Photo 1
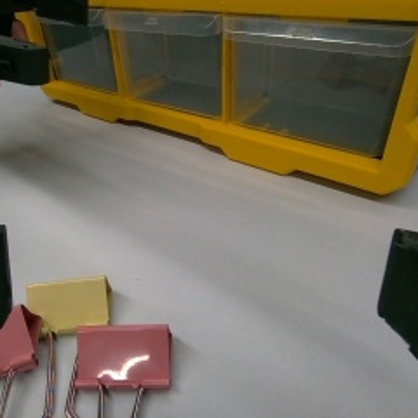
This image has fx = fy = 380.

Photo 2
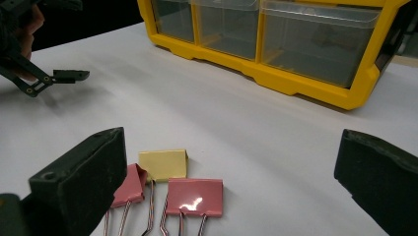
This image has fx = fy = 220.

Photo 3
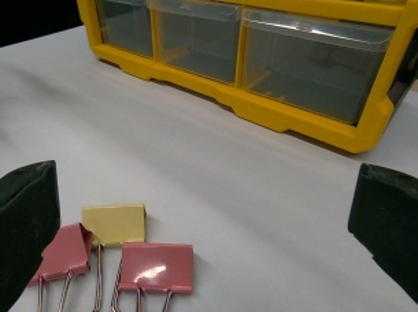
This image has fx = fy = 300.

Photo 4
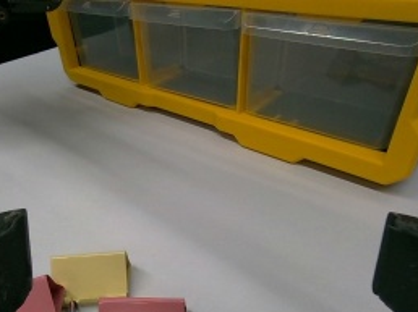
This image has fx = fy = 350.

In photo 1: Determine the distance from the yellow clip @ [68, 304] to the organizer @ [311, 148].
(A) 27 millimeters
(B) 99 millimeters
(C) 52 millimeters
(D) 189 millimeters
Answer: (D)
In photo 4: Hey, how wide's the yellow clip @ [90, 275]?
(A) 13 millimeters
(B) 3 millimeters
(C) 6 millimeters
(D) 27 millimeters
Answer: (D)
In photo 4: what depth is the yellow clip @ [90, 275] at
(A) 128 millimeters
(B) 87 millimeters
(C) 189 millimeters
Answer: (C)
